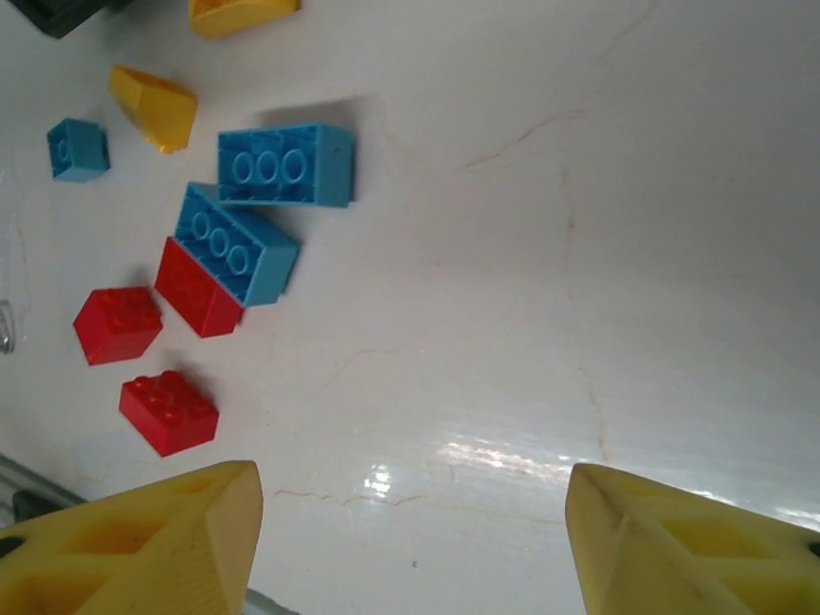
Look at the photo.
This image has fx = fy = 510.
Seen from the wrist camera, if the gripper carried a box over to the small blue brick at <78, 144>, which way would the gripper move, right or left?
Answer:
left
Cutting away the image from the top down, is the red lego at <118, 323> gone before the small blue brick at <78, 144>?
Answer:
no
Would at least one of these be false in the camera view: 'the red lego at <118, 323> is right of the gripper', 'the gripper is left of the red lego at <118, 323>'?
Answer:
yes
